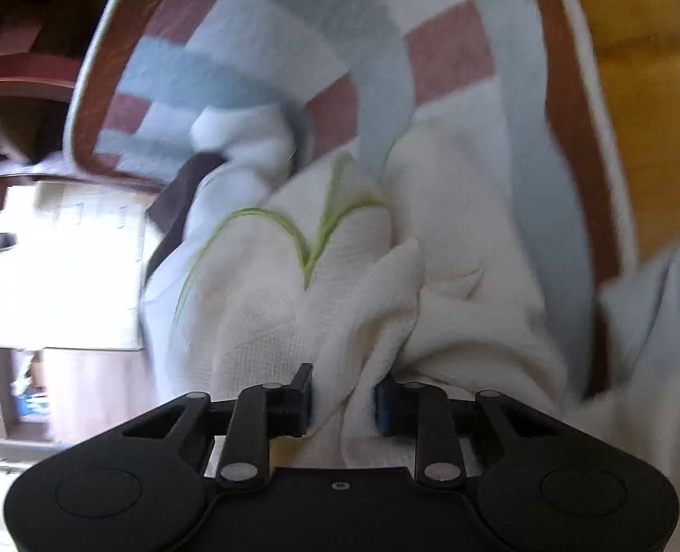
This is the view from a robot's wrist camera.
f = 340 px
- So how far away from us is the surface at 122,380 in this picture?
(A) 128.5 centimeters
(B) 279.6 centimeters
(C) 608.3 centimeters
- (A)
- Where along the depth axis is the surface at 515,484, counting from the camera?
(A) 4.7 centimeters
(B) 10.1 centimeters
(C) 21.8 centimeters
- (A)
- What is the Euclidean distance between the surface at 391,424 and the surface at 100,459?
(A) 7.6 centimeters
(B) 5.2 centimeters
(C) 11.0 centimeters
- (A)
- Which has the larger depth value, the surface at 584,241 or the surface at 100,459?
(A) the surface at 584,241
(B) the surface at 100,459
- (A)
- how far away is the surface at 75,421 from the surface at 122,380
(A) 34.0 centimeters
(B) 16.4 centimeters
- (A)
